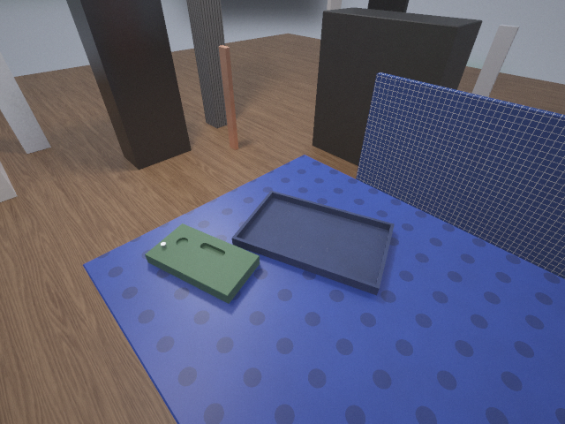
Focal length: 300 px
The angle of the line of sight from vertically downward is 50 deg.
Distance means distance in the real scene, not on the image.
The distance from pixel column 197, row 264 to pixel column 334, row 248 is 21.9 cm.
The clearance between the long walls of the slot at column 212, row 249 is 1.3 cm.
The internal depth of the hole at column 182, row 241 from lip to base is 0.5 cm.
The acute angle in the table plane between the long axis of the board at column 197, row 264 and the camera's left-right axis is 28 deg.
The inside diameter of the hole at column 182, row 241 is 1.9 cm.
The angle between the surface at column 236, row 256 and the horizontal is 0 deg.
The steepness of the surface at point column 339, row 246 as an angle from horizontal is 0 deg.
